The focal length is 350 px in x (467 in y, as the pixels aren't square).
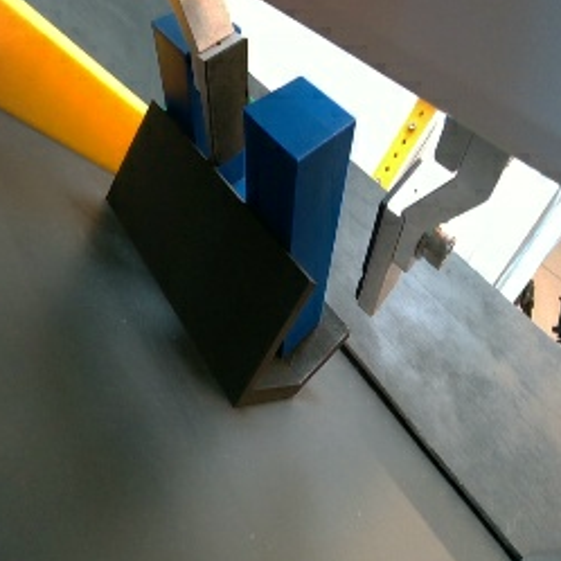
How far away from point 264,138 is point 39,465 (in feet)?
0.310

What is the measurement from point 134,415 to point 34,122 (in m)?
0.156

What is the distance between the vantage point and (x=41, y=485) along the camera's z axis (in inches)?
2.68

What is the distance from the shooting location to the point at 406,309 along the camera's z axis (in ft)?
1.257

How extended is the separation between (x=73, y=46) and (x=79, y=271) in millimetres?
127

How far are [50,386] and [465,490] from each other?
1.061ft

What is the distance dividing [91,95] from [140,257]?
85mm

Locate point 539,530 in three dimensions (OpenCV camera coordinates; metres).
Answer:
(0.209, 0.151, 0.288)

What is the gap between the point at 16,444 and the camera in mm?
70

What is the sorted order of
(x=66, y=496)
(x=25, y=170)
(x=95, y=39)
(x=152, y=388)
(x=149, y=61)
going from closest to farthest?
(x=66, y=496) < (x=152, y=388) < (x=25, y=170) < (x=95, y=39) < (x=149, y=61)

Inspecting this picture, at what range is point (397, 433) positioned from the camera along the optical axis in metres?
0.298

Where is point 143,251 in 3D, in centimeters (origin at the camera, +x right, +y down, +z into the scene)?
(-6.8, -1.1, 17.3)

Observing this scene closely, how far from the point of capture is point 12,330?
88 millimetres

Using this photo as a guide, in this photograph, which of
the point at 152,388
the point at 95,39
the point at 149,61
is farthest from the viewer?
the point at 149,61

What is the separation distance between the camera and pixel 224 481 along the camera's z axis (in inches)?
4.21

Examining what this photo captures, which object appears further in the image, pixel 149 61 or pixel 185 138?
pixel 149 61

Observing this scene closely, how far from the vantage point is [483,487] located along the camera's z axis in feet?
0.986

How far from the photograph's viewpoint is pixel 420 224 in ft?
0.326

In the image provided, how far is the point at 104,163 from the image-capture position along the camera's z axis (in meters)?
0.221

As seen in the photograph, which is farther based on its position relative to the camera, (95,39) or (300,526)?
(95,39)

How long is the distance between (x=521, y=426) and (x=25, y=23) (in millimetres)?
428

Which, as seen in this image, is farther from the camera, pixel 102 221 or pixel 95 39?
pixel 95 39

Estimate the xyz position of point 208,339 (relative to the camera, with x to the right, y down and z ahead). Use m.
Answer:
(-0.031, 0.019, 0.149)
